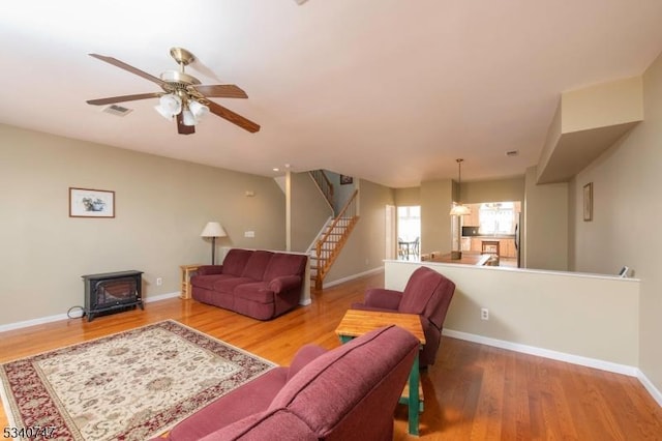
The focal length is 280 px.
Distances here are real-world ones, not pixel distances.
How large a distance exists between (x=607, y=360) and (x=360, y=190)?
514 centimetres

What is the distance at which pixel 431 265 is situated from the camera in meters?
3.50

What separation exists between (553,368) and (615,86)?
253cm

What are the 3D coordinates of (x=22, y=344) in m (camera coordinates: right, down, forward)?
(-3.41, 1.37, 3.06)

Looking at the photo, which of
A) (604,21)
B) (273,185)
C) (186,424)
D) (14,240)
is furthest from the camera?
(273,185)

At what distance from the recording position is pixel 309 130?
11.5 ft

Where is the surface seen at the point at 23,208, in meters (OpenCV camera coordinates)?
(-3.95, -0.15, 3.55)

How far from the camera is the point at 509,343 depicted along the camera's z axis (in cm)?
296

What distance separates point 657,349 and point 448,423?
1752mm

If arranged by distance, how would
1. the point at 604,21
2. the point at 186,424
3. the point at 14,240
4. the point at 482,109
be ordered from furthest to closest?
the point at 14,240 > the point at 482,109 > the point at 604,21 > the point at 186,424

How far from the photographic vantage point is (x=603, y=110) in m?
2.37

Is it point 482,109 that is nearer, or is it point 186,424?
point 186,424

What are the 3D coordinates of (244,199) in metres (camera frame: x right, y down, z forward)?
(-1.94, -0.48, 6.21)

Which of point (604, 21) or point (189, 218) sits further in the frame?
point (189, 218)

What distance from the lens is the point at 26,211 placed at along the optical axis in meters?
3.57

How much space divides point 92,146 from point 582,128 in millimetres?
6025

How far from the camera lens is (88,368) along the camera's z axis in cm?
253

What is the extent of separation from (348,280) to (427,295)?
4127 millimetres

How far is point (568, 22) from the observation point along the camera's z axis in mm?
1664

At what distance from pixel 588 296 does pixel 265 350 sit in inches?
127

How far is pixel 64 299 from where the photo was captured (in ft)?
12.7

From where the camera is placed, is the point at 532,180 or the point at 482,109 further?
the point at 532,180

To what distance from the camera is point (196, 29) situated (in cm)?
172
